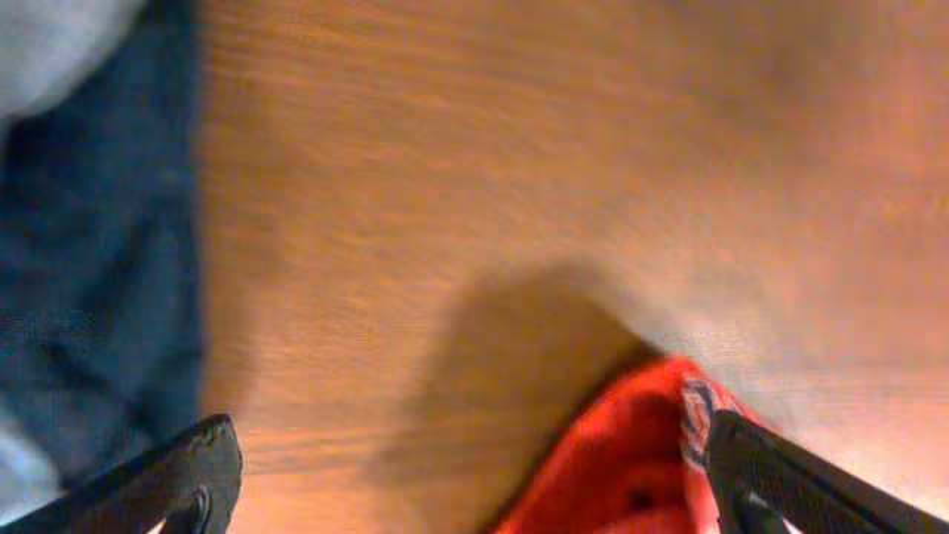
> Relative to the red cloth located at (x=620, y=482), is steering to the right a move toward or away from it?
Toward.
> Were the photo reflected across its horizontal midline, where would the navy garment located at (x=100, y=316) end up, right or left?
Left.
